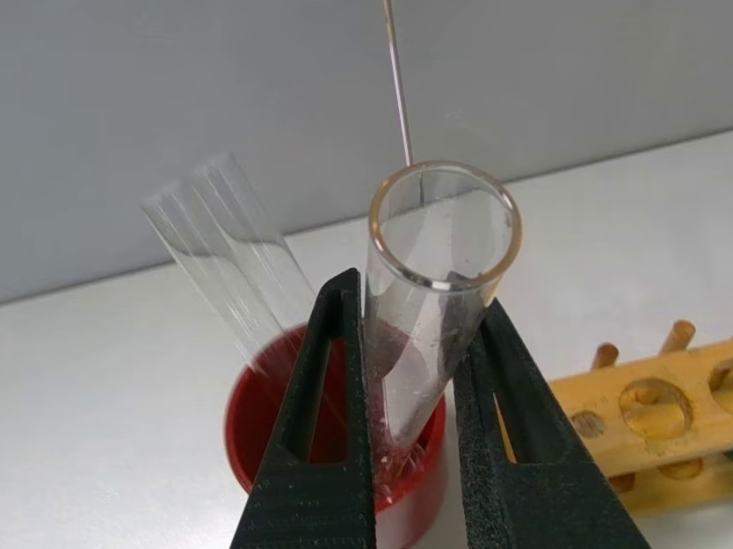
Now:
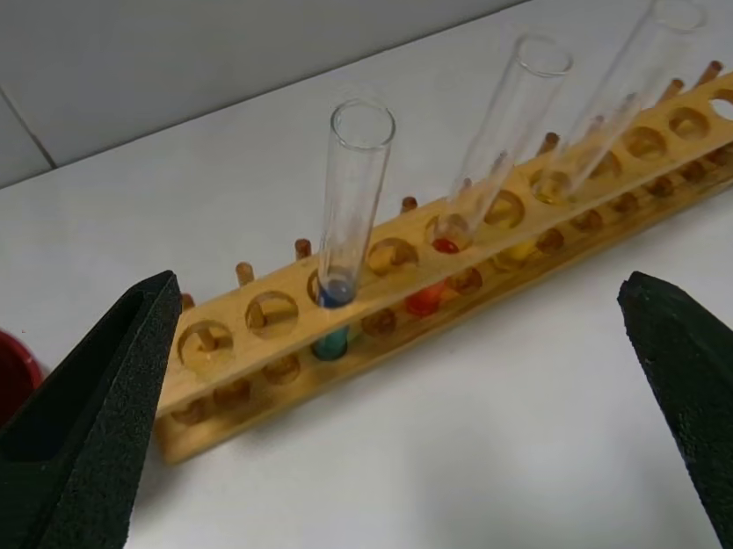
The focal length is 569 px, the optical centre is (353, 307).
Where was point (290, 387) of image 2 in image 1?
[688, 486]
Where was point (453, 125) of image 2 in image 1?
out of view
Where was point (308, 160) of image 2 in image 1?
[698, 224]
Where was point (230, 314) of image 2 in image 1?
[687, 376]
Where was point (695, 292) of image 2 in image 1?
out of view
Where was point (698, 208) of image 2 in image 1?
out of view
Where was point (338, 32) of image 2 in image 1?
out of view
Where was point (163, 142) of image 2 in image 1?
[528, 190]
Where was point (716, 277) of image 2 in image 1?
out of view
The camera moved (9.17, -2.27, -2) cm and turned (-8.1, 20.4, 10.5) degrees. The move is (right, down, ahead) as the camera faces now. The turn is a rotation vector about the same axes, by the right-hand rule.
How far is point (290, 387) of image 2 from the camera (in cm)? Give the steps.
Match in image 1: (688, 486)
Lens distortion: small
With the camera's turn undone = (688, 486) rotated by (8.1, -20.4, -10.5) degrees = (465, 347)
Disparity in x = 465 - 290 = 175 px
Pixels from centre = 465 - 353 = 112 px
Depth = (focal length * move right - pixels from centre * move ahead) / disparity = (569 * 9.17 - 112 * (-2)) / 175 = (5217.73 - (-224)) / 175 = 5441.73 / 175 = 31.1 cm
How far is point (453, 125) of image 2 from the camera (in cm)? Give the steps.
Match in image 1: out of view, so can't triangulate
Estimated depth ≈ 40.2 cm
